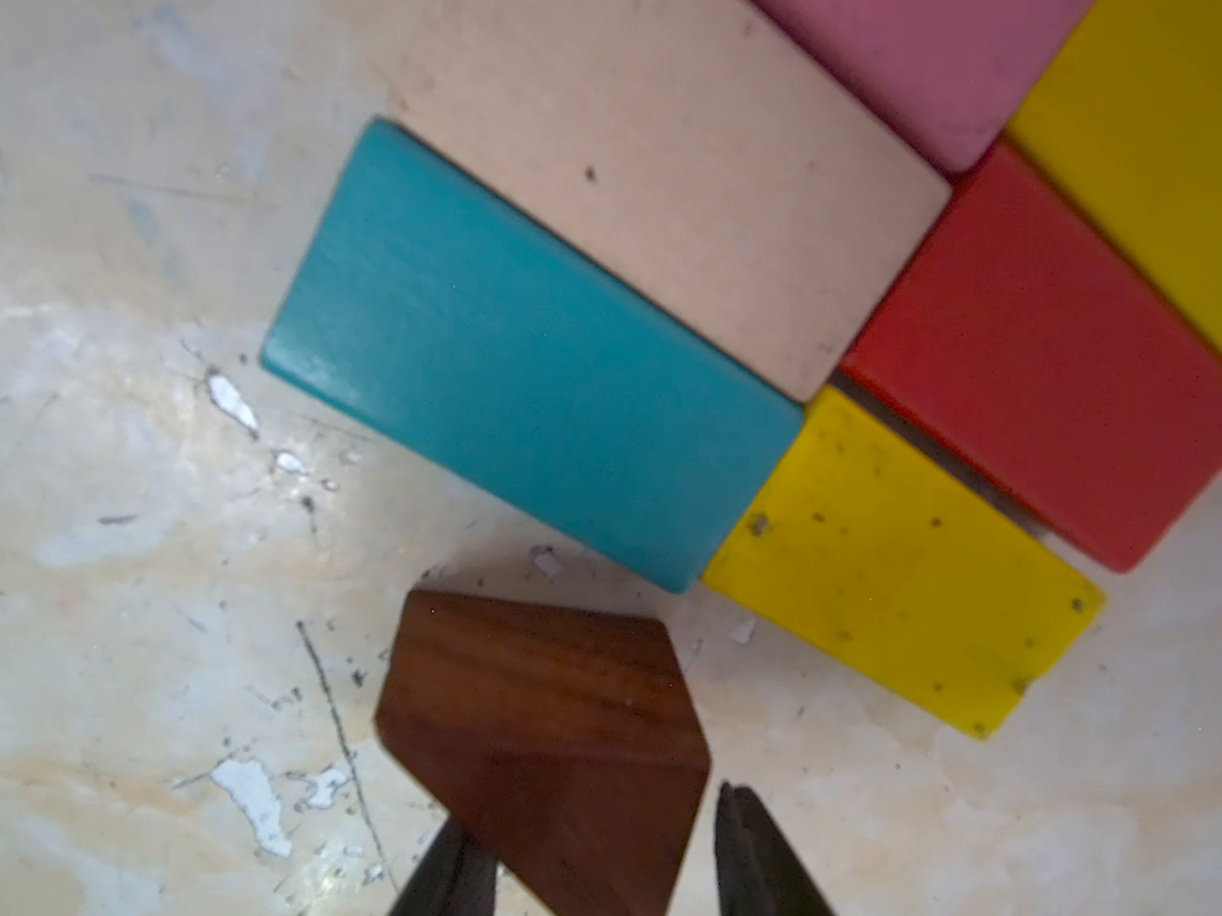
- how far away is the brown triangle block at column 538, row 715 from the camera in this shot
Answer in a sentence.
- The brown triangle block at column 538, row 715 sits about 8.5 centimeters away.
- how far away is the yellow block at column 867, row 554 from the camera in this shot
Answer in a sentence.
- The yellow block at column 867, row 554 sits about 9.4 centimeters away.
- Give your best guess for how wide the yellow block at column 867, row 554 is. Tell me briefly.
- 3.0 centimeters, roughly.
- I need the actual distance from the brown triangle block at column 538, row 715 to the yellow block at column 867, row 554, not the on-screen one. Answer in a sentence.
- It comes to 5.1 centimeters.
